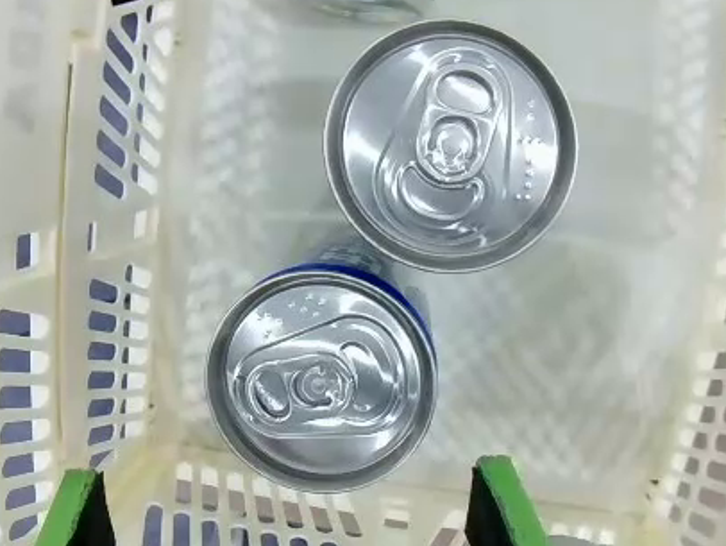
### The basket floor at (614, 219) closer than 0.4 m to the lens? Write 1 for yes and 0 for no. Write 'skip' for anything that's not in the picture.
1

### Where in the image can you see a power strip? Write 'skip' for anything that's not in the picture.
skip

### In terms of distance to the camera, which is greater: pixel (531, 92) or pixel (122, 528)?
pixel (122, 528)

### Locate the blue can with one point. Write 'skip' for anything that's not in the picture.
(322, 376)

